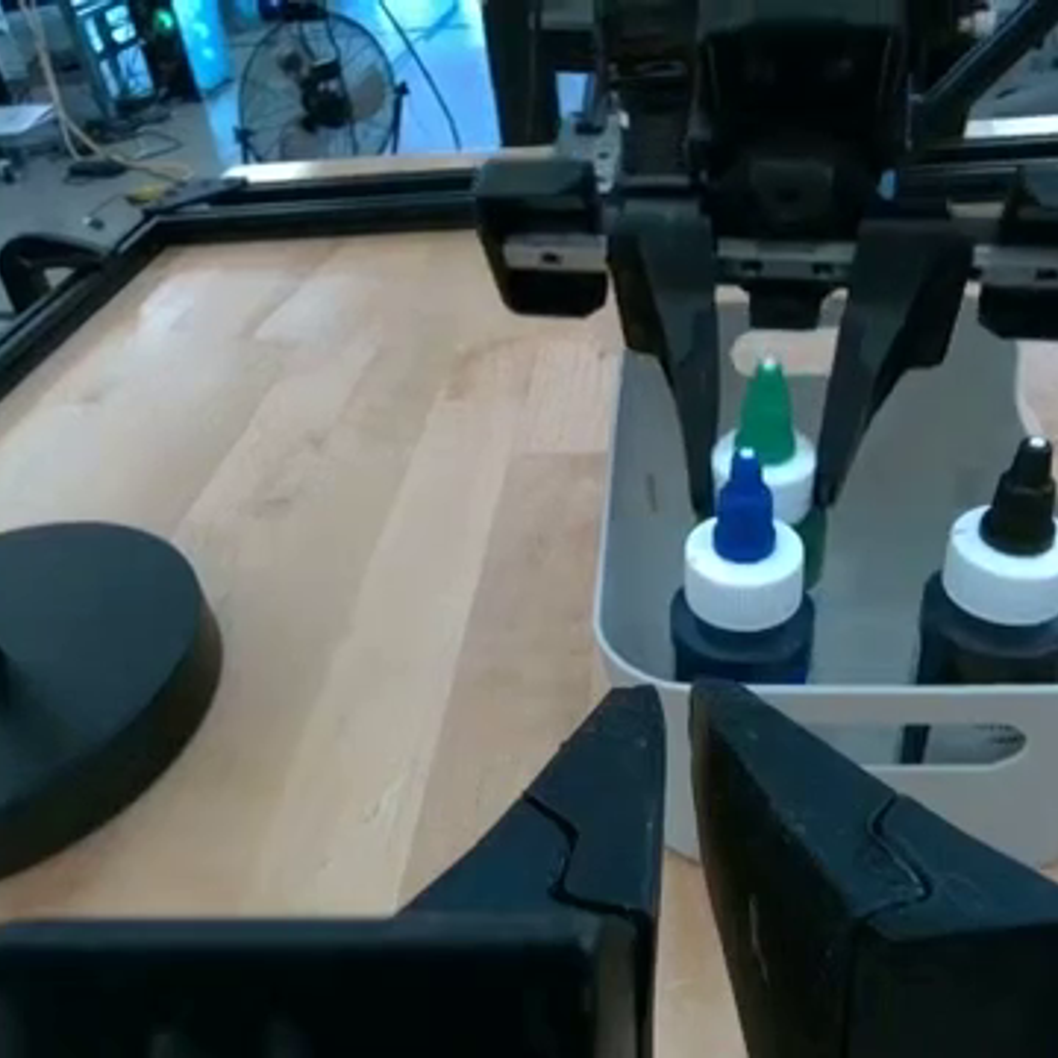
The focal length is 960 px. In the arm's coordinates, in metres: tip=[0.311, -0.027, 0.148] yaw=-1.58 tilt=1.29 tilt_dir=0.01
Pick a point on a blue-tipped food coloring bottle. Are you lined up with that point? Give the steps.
Blue-tipped food coloring bottle: at (745, 577)
Where the gripper would land if lowered straight down: below the image
Error right in the image ≈ 0.024 m
Error up in the image ≈ 0.088 m
Image right, in the arm's axes = (cos(yaw), sin(yaw)) = (cos(-1.58), sin(-1.58)) = (-0.009, -1.000)
Image up, in the arm's axes = (-sin(yaw), cos(yaw)) = (1.000, -0.009)
Move = error right × image right + error up × image up = 0.024 × (-0.009, -1.000) + 0.088 × (1.000, -0.009) = (0.088, -0.025) m
Goal = tip + move = (0.311, -0.027) + (0.088, -0.025) = (0.399, -0.052) m
Length of the move = √(0.088² + (-0.025)²) = 0.091 m
Lined up (within 0.02 m)? 0.091 ≥ 0.02, so no
